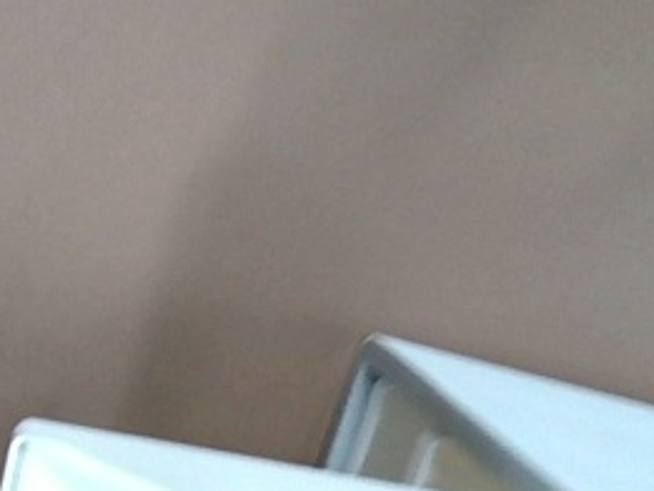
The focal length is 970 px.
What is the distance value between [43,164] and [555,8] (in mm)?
218

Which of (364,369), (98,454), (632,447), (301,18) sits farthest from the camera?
(364,369)

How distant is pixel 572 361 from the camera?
468 mm

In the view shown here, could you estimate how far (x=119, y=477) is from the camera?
23.3 centimetres

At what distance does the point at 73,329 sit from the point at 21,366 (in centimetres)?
2.8

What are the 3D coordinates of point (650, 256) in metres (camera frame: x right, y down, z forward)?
(0.145, 0.007, 0.467)

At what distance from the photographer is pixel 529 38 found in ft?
1.41

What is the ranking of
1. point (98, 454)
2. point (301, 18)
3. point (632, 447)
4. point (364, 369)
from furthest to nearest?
point (364, 369)
point (301, 18)
point (632, 447)
point (98, 454)

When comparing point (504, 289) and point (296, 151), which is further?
point (504, 289)

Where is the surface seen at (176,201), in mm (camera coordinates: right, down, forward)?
(-62, -18, 403)

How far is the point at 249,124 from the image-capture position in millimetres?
405

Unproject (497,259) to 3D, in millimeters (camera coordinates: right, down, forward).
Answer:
(74, 8, 447)

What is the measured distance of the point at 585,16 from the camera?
434 millimetres

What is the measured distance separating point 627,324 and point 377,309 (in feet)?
0.40

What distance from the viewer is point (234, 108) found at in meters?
0.40

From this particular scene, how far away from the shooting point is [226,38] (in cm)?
39.6

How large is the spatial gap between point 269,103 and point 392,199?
2.65 inches

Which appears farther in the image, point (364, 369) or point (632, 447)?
point (364, 369)

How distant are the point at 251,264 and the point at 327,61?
87mm

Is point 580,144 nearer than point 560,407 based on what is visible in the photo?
No

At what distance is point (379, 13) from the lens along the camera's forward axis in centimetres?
41.1

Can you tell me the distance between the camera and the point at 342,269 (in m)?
0.43

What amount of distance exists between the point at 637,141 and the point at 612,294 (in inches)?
2.70
